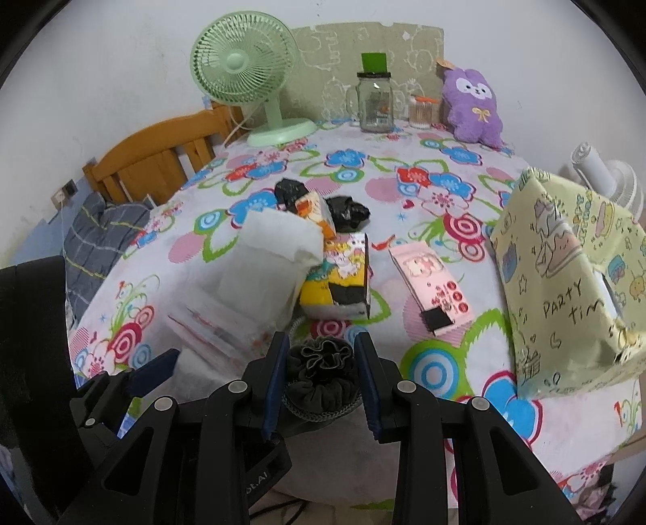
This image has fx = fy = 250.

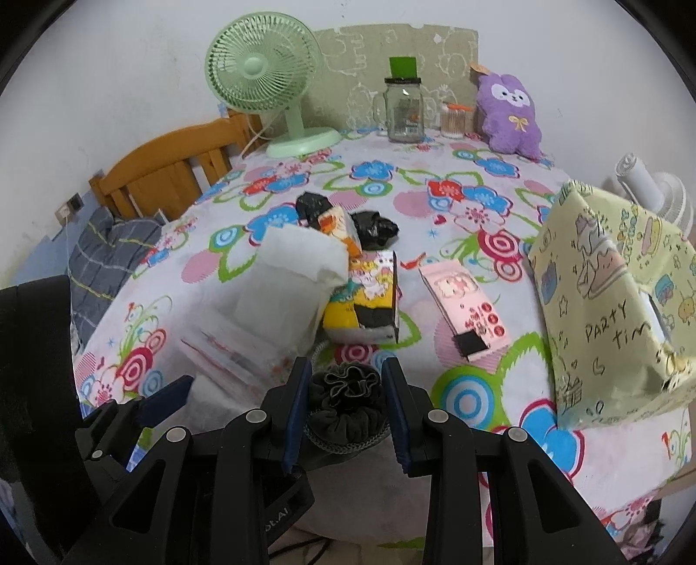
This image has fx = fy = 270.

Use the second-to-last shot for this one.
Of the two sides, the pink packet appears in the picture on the right.
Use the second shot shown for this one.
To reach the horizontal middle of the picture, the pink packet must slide left.
